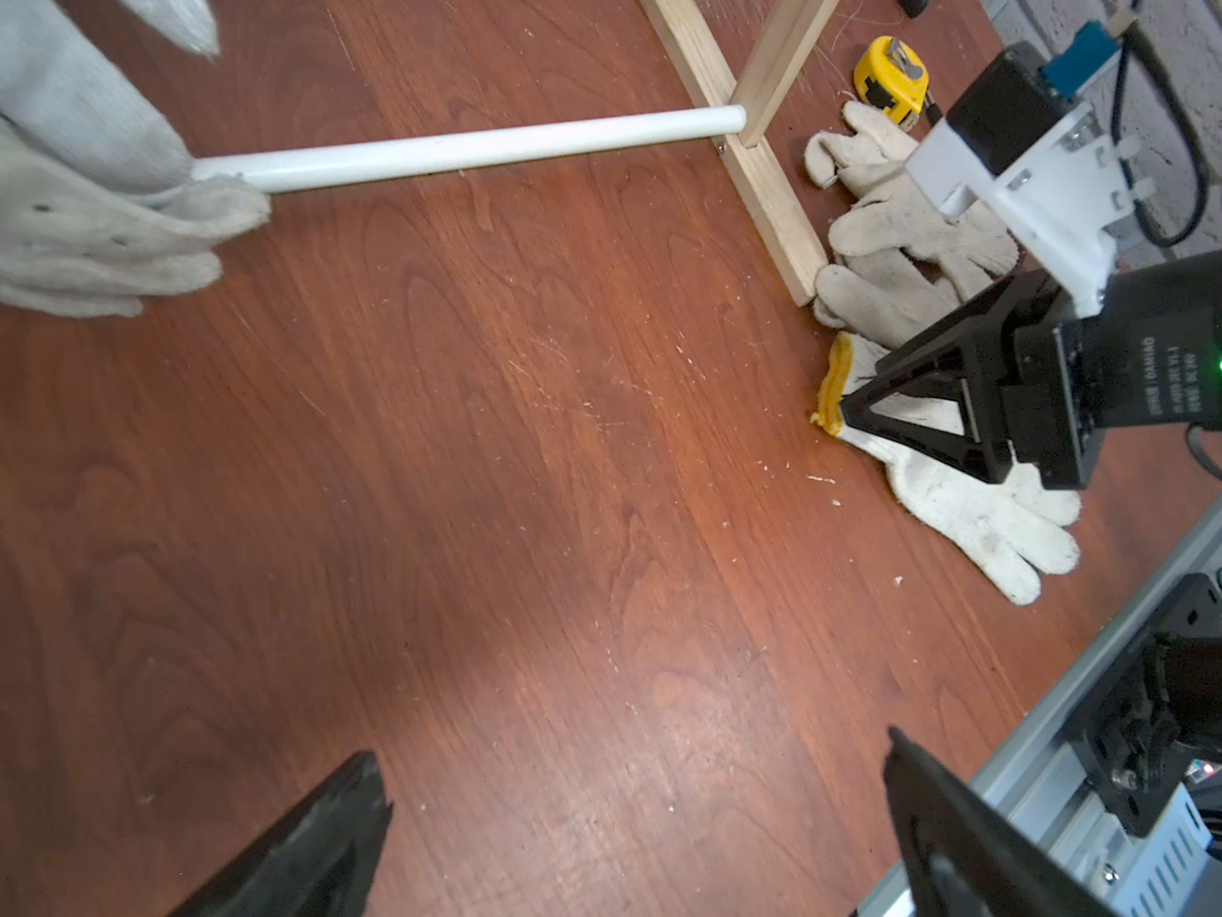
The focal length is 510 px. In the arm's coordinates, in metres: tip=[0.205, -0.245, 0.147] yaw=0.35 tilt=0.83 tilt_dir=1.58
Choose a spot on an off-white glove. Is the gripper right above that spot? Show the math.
Off-white glove: at (64, 183)
Where the gripper would land: (531, 695)
Offset right in the image ≈ -0.150 m
Offset up in the image ≈ 0.139 m
Image right, in the arm's axes = (cos(yaw), sin(yaw)) = (cos(0.35), sin(0.35)) = (0.939, 0.343)
Image up, in the arm's axes = (-sin(yaw), cos(yaw)) = (-0.343, 0.939)
Move = offset right * image right + offset up * image up = -0.150 * (0.939, 0.343) + 0.139 * (-0.343, 0.939) = (-0.189, 0.079) m
New position = tip + move = (0.205, -0.245) + (-0.189, 0.079) = (0.016, -0.166) m
Length of the move = sqrt((-0.189)^2 + 0.079^2) = 0.205 m
Lined up (within 0.02 m)? 0.205 >= 0.02, so no
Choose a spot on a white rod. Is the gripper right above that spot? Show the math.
White rod: at (292, 170)
Where the gripper would land: (531, 695)
Offset right in the image ≈ -0.115 m
Offset up in the image ≈ 0.201 m
Image right, in the arm's axes = (cos(yaw), sin(yaw)) = (cos(0.35), sin(0.35)) = (0.939, 0.343)
Image up, in the arm's axes = (-sin(yaw), cos(yaw)) = (-0.343, 0.939)
Move = offset right * image right + offset up * image up = -0.115 * (0.939, 0.343) + 0.201 * (-0.343, 0.939) = (-0.177, 0.149) m
New position = tip + move = (0.205, -0.245) + (-0.177, 0.149) = (0.028, -0.096) m
Length of the move = sqrt((-0.177)^2 + 0.149^2) = 0.231 m
Lined up (within 0.02 m)? 0.231 >= 0.02, so no
